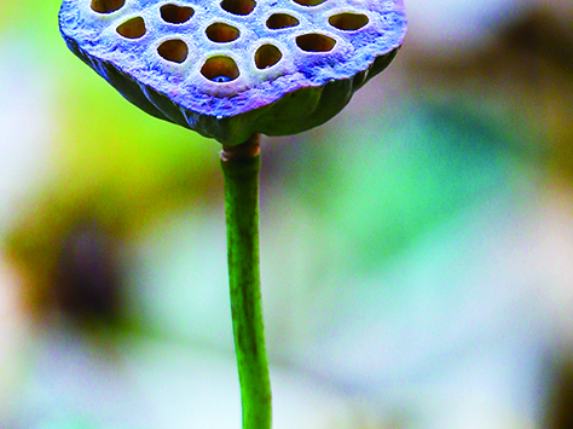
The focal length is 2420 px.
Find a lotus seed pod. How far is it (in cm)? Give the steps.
Location: (235, 25)
Opposite edges: (61, 25), (403, 29)
Size in the image = sqrt((403 - 61)^2 + (29 - 25)^2) = 342 px
Actual size: about 8.1 cm
Distance from the camera = focal length * actual size / size in the image = 2420 * 8.1 / 342 = 57.3 cm
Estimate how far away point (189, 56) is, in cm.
56.8
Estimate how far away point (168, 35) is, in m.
0.573
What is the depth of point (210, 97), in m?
0.560
